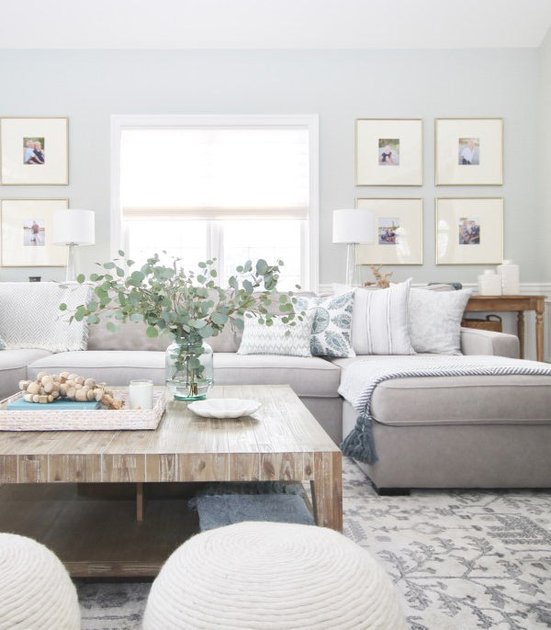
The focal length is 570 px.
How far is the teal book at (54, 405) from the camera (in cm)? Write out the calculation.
Edge pixels: (8, 403), (100, 407)
Physical span ≈ 25.1 cm
Span in the image = √((100 − 8)² + (407 − 403)²) = 92 px
Distance = focal length × physical span / span in the image = 570 × 25.1 / 92 = 155.5 cm
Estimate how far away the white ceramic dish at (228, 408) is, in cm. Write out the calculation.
Edge pixels: (187, 408), (259, 408)
Physical span ≈ 21.7 cm
Span in the image = 259 − 187 = 72 px
Distance = focal length × physical span / span in the image = 570 × 21.7 / 72 = 171.8 cm
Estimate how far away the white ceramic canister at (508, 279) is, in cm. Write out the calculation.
Edge pixels: (508, 260), (509, 295)
Physical span ≈ 26.9 cm
Span in the image = √((509 − 508)² + (295 − 260)²) = 35 px
Distance = focal length × physical span / span in the image = 570 × 26.9 / 35 = 438.1 cm
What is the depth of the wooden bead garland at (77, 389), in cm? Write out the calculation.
Edge pixels: (20, 392), (121, 400)
Physical span ≈ 28.3 cm
Span in the image = √((121 − 20)² + (400 − 392)²) = 101 px
Distance = focal length × physical span / span in the image = 570 × 28.3 / 101 = 159.7 cm
